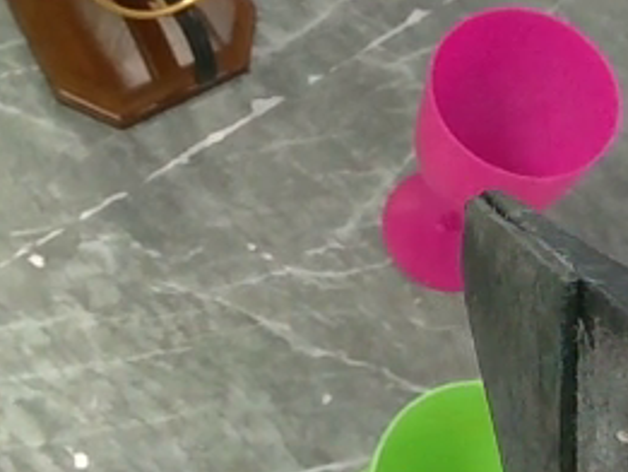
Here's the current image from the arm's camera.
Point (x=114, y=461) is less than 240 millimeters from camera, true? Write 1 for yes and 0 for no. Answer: 0
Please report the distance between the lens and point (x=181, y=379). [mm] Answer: approx. 519 millimeters
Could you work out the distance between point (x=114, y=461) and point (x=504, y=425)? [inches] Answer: approx. 15.8 inches
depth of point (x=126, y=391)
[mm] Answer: approx. 514 millimeters
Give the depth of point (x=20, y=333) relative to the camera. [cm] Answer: approx. 52.0 centimeters
